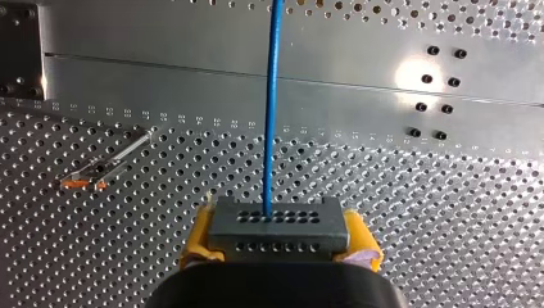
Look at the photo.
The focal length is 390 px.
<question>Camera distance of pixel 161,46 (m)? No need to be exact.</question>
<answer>0.42 meters.</answer>
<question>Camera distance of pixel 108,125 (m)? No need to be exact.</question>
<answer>0.44 meters.</answer>
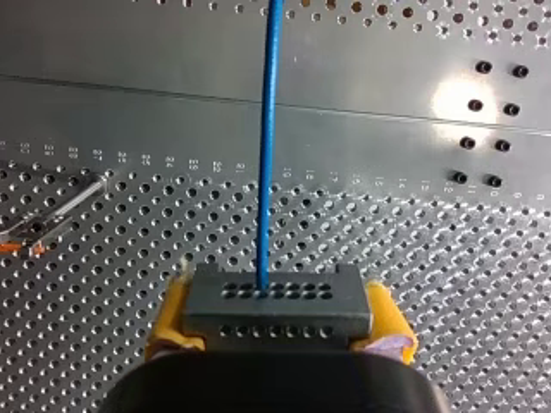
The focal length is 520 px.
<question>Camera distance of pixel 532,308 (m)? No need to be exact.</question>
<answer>0.49 meters.</answer>
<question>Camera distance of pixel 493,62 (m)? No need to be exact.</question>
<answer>0.42 meters.</answer>
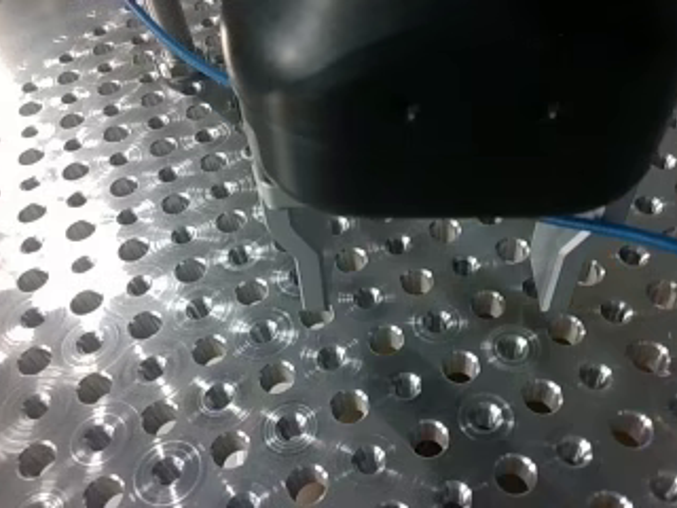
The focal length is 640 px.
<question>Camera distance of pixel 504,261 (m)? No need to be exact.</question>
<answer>0.17 meters.</answer>
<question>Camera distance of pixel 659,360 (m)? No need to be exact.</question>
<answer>0.15 meters.</answer>
